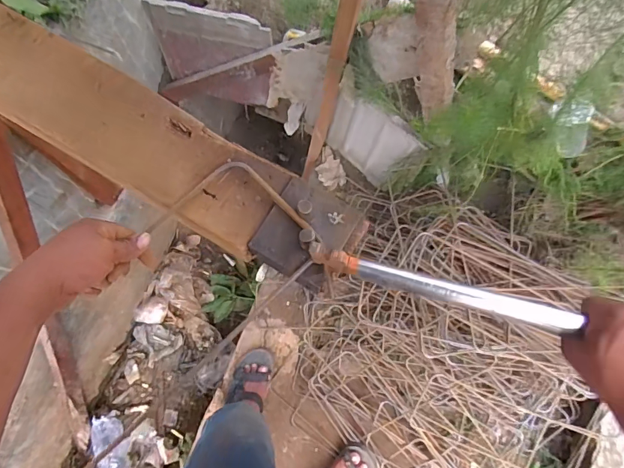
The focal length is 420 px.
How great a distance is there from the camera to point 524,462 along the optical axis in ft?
3.518

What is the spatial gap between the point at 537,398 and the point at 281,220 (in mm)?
952

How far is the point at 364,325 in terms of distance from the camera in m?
1.182

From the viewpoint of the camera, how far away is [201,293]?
181.3 centimetres

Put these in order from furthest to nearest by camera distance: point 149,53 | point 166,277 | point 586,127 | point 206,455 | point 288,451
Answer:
point 166,277 > point 149,53 > point 288,451 > point 586,127 > point 206,455

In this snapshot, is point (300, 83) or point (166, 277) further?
point (166, 277)

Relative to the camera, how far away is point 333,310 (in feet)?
4.265

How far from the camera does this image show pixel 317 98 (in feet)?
4.047

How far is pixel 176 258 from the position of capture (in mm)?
1807

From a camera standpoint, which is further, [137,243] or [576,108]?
[576,108]

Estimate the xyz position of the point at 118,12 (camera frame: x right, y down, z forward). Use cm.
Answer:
(-55.1, -63.1, 118.8)

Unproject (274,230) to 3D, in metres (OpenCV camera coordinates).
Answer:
(-0.041, -0.004, 0.454)

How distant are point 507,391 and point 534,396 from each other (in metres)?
0.063

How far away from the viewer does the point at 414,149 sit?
3.605ft

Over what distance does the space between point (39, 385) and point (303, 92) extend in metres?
1.244

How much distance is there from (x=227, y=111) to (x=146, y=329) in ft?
3.264

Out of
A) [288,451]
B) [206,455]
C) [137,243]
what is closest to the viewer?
[137,243]

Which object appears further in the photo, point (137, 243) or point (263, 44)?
point (263, 44)

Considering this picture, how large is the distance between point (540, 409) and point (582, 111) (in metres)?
0.737

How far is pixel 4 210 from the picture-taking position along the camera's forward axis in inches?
36.74

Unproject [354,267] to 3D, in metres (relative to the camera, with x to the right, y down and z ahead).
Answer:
(0.041, 0.033, 0.405)

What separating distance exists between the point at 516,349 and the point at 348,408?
50.5 cm

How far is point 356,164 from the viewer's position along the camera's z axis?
1.385 metres
